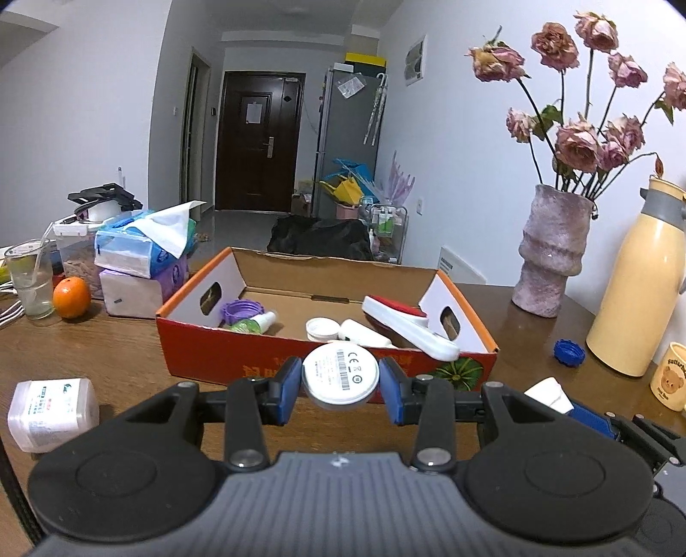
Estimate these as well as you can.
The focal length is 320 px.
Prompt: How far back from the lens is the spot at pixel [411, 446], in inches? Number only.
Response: 9.9

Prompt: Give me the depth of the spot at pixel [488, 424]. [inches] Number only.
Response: 3.1

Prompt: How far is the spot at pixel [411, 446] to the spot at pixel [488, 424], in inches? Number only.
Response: 8.0

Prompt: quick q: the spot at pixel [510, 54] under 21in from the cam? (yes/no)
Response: Yes

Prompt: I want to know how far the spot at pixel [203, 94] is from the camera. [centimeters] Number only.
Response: 318.5

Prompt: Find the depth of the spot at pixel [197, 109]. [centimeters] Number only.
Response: 323.2

